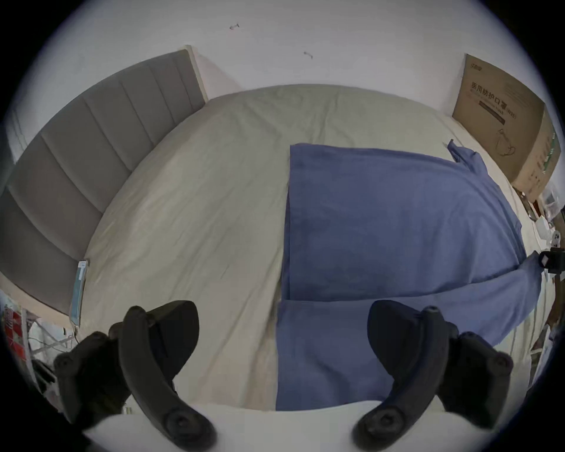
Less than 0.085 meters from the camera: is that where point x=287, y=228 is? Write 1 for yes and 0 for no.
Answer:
0
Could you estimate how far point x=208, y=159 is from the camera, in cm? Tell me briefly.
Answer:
The distance between the lens and point x=208, y=159 is 30.8 centimeters.
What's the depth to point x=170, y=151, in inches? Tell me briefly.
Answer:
Point x=170, y=151 lies at roughly 14.9 inches from the camera.
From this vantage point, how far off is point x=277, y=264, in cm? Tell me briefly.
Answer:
The distance between the lens and point x=277, y=264 is 17.7 centimeters.
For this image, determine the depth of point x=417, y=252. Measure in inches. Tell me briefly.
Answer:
The distance from the camera to point x=417, y=252 is 6.2 inches.
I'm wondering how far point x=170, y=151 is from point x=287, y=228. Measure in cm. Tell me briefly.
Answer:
Measured in 3D, the distance from point x=287, y=228 to point x=170, y=151 is 43.1 centimeters.
